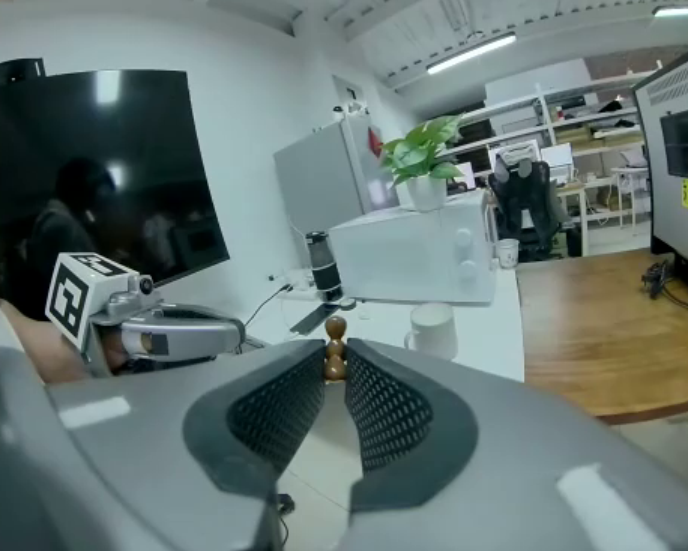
Question: Please report the distance between the lens and the office chair near <526, 206>. Reply in plain English.
Answer: Its depth is about 1.54 meters.

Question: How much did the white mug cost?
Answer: Can't tell from the photo.

Question: Checking: how far is the point at <455, 41> from my camera right now? Reply in plain English.
Answer: 1.92 meters.

Question: Compared with the point at <331, 189>, is the point at <461, 213> farther from the camera? Write 1 for yes and 0 for no.
Answer: 0

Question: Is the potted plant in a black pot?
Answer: No, the plant's pot is white.

Question: How far off is the point at <427, 78> from whoever took this picture? Reply in plain English.
Answer: Roughly 2.95 meters.

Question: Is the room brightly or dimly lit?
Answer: Brightly lit.

